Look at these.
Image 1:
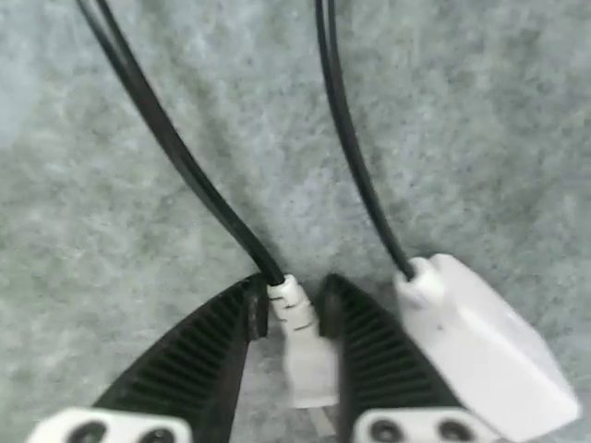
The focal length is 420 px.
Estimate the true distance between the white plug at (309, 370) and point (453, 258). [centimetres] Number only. 5.0
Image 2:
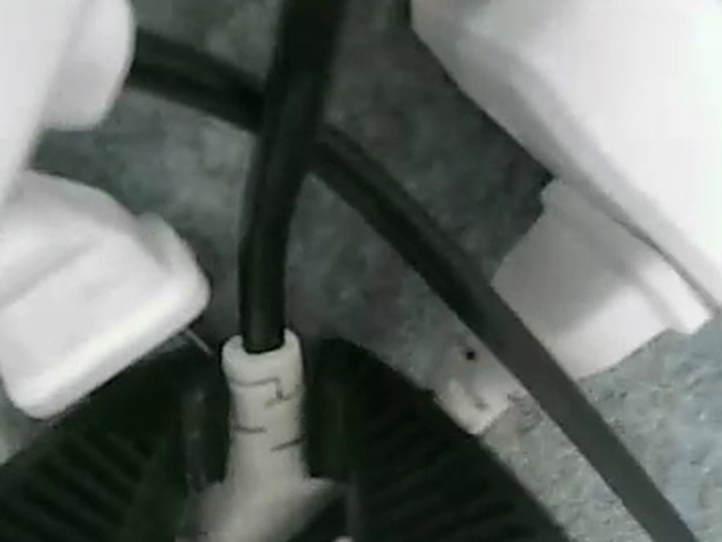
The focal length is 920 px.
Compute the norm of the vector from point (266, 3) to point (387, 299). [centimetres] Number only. 4.6
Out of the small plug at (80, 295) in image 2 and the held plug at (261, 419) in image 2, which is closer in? small plug
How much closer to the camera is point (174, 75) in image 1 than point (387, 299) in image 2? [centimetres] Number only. 3.4
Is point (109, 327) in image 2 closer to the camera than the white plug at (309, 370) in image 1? yes
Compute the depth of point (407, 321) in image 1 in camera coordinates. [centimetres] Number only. 10.5
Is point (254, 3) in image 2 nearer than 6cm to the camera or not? no
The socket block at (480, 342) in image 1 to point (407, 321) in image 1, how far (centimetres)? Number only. 1.7
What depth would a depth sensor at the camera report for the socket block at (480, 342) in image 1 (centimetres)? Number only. 10.0
